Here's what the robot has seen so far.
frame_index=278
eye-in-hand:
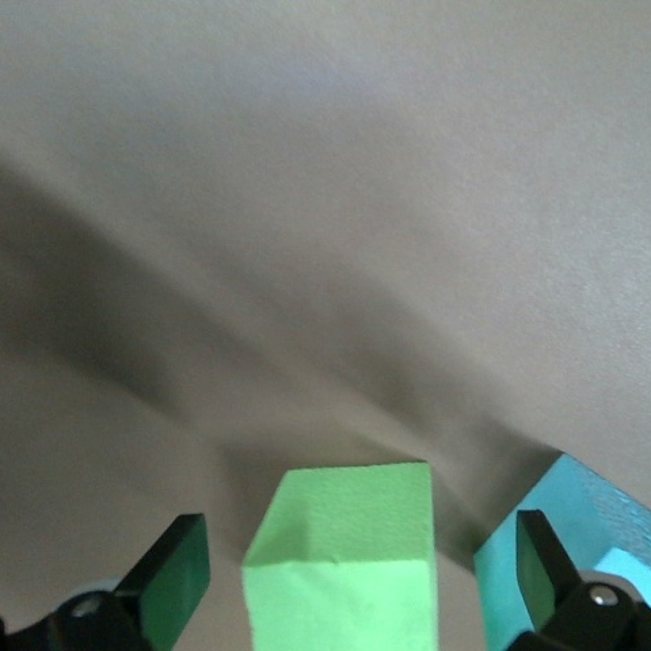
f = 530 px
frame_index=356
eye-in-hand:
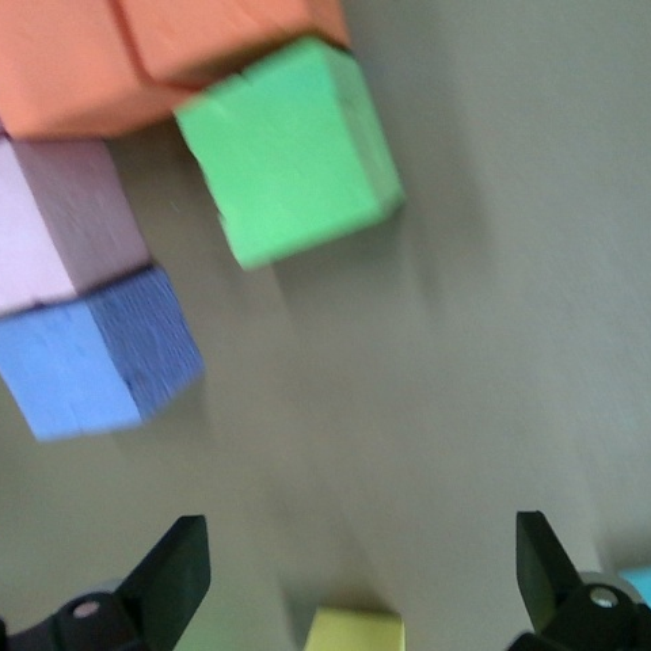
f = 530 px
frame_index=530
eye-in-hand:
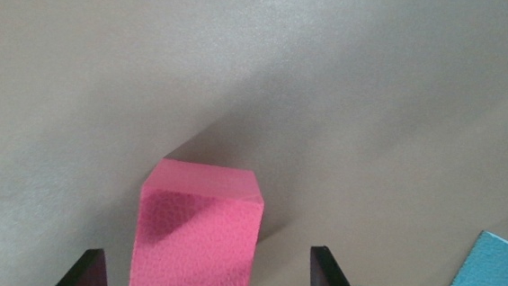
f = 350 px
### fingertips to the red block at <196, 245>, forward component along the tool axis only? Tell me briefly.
Approx. 0.7 cm.

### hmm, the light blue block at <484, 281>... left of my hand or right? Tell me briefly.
Hmm, right.

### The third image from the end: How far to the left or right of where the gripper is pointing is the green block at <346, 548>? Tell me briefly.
About 0.6 cm left, I think.

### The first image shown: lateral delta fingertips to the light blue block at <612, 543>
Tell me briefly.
7.5 cm right, more or less.

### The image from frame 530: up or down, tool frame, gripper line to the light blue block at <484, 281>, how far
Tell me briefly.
Looks like 4.7 cm down.

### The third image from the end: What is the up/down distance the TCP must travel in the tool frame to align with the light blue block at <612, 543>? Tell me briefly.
Offset is 0.4 cm down.

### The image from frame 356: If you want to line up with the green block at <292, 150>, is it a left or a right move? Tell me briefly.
Confirmed: left.

